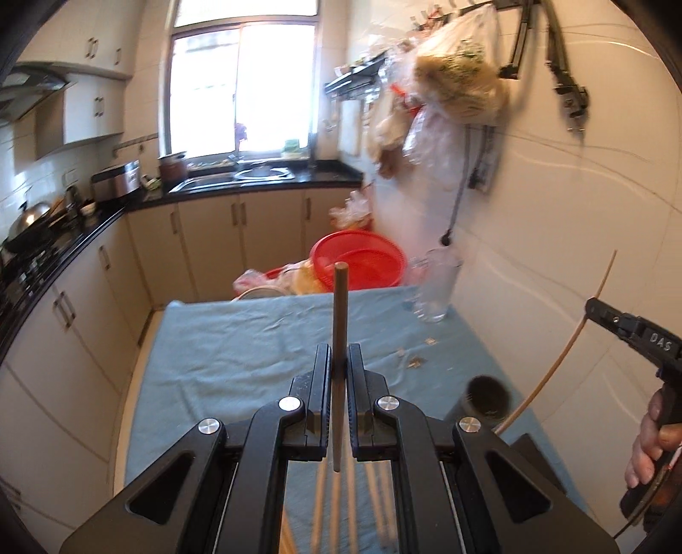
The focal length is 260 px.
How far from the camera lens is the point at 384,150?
95.5 centimetres

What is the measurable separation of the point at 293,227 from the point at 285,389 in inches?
47.38

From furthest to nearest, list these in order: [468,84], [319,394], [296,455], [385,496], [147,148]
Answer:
[147,148] > [468,84] > [385,496] > [319,394] > [296,455]

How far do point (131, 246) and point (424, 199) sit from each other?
1.604 meters

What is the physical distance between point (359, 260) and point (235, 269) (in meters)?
0.864

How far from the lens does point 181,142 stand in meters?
1.512

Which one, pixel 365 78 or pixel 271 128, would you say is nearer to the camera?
pixel 365 78

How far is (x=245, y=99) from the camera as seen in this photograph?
57.73 inches

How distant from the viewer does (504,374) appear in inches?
17.40

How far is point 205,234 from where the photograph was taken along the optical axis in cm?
135.1

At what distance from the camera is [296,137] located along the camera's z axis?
172.2cm

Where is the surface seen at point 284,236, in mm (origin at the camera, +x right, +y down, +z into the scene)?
(-317, -281, 1497)

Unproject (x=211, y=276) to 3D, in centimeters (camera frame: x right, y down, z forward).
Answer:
(-80.0, -4.7, 150.9)

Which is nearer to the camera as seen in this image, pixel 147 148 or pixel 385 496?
pixel 385 496

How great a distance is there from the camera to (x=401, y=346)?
1.670 feet

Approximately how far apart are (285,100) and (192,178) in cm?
87.2

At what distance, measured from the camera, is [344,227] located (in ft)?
4.294
